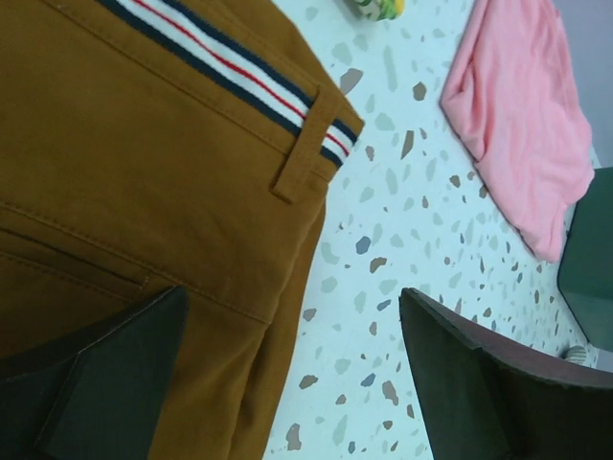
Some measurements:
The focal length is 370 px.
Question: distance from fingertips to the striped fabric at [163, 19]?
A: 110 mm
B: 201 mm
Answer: A

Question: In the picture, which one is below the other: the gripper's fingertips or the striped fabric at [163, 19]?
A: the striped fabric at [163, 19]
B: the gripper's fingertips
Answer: B

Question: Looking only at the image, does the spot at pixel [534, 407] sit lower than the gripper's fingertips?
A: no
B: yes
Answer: B

